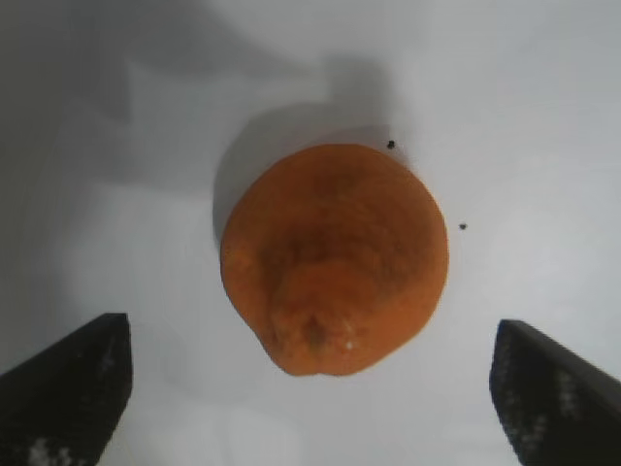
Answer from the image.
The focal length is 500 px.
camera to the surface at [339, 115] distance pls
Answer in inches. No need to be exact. 8 in.
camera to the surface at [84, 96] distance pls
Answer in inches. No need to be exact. 9 in.
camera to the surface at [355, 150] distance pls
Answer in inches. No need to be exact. 8 in.
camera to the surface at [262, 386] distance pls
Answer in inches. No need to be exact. 10 in.
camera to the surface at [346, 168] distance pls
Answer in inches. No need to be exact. 7 in.
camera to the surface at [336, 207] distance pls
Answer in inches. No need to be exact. 7 in.
